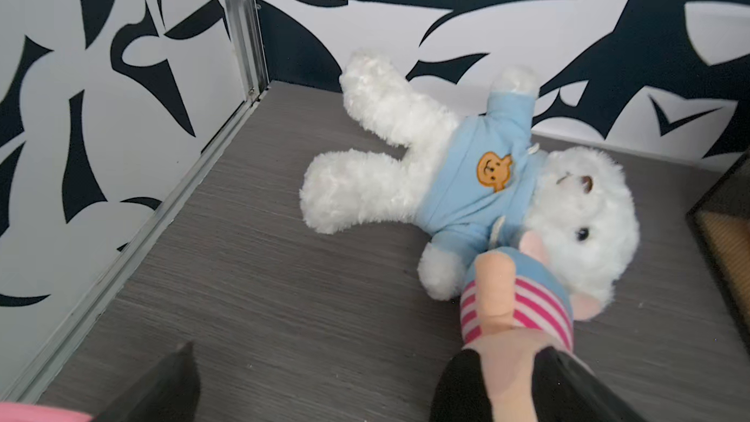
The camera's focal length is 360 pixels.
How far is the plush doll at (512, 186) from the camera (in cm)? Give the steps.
Actual size ≈ 27.7 cm
Edge pixels: (308, 168), (631, 197)
Apparent size = √((631 − 308)² + (197 − 168)²) = 324 px
Depth = focal length × actual size / apparent size = 360 × 27.7 / 324 = 30.8 cm
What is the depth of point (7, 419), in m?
0.159
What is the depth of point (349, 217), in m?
0.330
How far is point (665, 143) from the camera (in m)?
0.495
